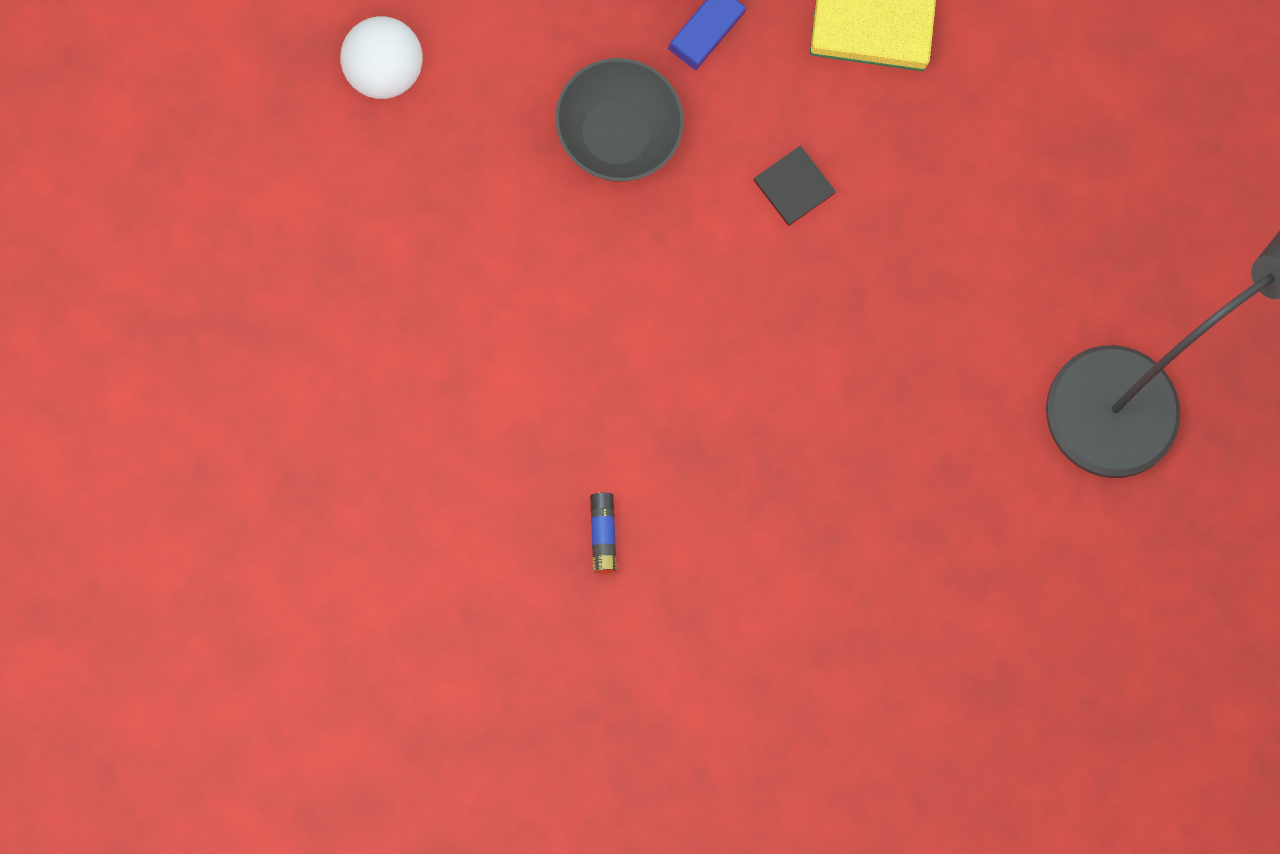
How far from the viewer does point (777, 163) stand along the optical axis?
10.833 feet

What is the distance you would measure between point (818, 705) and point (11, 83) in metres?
0.923

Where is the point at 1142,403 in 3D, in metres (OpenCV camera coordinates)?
(0.458, -0.021, 3.271)

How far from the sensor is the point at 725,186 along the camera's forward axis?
329.9 cm

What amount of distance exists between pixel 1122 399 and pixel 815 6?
0.470m

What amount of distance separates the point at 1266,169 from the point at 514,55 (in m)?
0.710

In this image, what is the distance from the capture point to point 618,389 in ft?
10.651

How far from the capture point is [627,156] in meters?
3.293

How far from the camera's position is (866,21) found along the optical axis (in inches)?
130.76

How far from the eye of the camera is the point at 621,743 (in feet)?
10.412

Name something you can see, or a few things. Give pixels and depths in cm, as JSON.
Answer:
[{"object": "ball", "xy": [381, 57], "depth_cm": 322.0}, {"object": "battery", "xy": [603, 533], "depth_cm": 319.3}]

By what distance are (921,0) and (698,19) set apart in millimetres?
209

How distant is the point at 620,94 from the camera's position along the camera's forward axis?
129.99 inches

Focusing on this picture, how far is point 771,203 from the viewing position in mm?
3298

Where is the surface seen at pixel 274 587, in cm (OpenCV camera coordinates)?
(-32.4, 14.2, 317.6)
